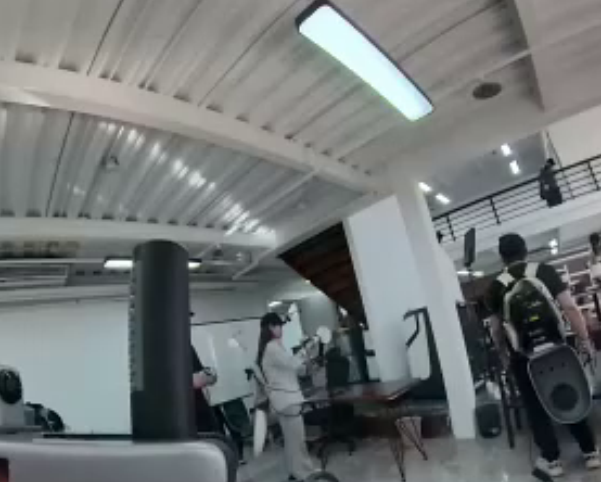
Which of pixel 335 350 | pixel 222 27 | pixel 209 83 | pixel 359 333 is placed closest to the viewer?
pixel 222 27

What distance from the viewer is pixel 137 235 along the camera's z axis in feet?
10.774

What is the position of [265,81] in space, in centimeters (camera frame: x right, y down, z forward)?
(-21.9, -104.1, 212.6)

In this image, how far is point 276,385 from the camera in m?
2.359

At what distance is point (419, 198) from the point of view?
10.839 ft

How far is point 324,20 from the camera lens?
1.419 meters

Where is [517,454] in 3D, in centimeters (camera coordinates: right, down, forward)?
(171.1, 154.9, 189.2)

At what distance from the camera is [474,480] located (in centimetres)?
173.3

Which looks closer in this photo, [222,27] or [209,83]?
[222,27]

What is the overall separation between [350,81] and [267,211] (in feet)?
6.508

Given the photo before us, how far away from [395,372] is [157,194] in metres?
3.207

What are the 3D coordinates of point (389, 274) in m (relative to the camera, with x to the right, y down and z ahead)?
(1.060, 0.378, 3.843)

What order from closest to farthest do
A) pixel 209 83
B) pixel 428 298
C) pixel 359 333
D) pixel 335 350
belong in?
1. pixel 209 83
2. pixel 428 298
3. pixel 335 350
4. pixel 359 333

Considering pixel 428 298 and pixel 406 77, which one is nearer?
pixel 406 77

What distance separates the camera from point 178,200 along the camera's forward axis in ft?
10.630

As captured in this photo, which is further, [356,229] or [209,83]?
[356,229]

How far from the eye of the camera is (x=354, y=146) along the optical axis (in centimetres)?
289.5

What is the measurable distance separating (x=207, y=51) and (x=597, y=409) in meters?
4.057

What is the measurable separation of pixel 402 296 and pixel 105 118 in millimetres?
3385

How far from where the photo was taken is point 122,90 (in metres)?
1.776

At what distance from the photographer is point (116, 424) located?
11.248ft

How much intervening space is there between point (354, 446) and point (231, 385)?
5.032 feet

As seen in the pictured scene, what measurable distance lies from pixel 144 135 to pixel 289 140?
1134 millimetres
